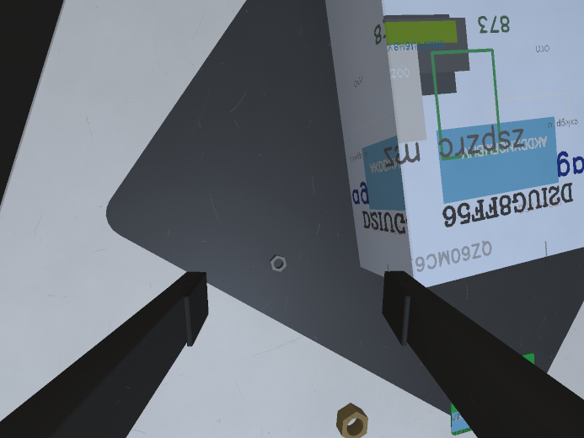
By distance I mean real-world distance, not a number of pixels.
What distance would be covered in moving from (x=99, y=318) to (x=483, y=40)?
0.262 metres

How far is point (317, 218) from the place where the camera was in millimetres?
207

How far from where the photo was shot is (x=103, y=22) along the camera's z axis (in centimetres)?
16.9

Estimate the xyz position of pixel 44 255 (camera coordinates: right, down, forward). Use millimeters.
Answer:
(-139, 20, 168)

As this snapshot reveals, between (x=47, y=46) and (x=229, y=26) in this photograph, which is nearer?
(x=229, y=26)

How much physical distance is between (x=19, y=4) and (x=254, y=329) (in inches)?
22.51

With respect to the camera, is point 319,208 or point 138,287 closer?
point 138,287

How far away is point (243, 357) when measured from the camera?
0.199 metres

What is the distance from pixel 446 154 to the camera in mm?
158

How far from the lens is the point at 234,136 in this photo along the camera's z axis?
0.624ft

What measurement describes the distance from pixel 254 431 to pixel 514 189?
0.221m

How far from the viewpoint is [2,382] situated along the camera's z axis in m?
0.166

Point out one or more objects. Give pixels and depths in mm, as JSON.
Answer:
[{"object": "box", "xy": [465, 127], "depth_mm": 160}, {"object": "nut", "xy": [281, 266], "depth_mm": 199}]

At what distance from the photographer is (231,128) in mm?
189

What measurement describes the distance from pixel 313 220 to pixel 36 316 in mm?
171

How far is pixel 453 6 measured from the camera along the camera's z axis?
154 mm

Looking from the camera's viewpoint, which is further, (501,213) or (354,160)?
(354,160)

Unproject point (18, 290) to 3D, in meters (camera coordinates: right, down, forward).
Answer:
(-0.151, 0.039, 0.165)
